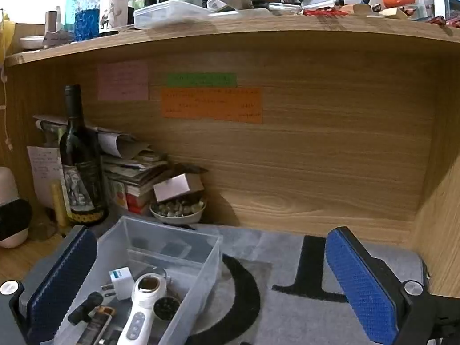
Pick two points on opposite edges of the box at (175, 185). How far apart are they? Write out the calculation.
True span: about 9.3 cm
Opposite edges: (154, 192), (200, 179)
Span in pixels = sqrt((200 - 154)^2 + (192 - 179)^2) = 48 px
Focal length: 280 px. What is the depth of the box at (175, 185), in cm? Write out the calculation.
Depth = focal length * true span / span in pixels = 280 * 9.3 / 48 = 54.2 cm
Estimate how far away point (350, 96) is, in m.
0.413
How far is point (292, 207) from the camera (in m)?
0.505
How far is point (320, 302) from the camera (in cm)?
31.5
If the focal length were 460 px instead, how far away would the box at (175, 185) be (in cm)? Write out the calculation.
Depth = focal length * true span / span in pixels = 460 * 9.3 / 48 = 89.1 cm
